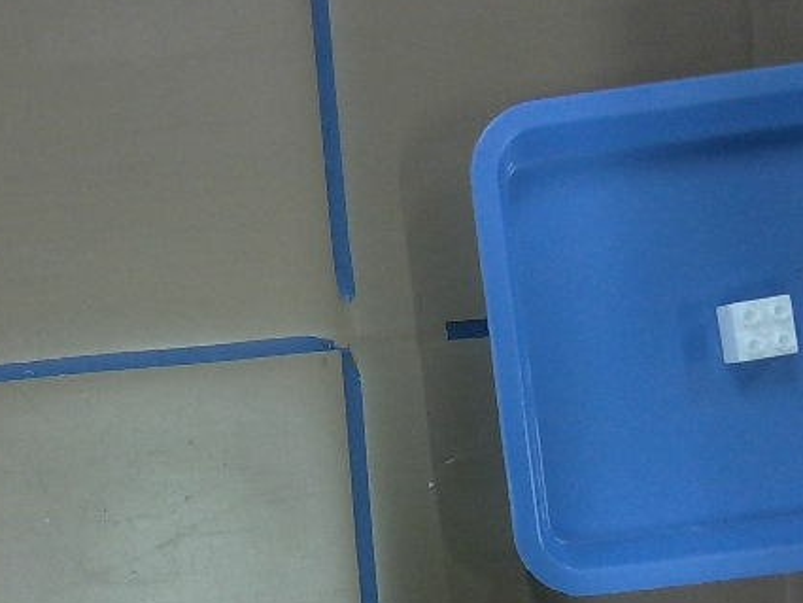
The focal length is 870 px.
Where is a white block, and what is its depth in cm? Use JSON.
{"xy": [756, 329], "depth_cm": 47.4}
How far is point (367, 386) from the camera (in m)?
0.508
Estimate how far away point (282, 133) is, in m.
0.504
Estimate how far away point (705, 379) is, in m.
0.496
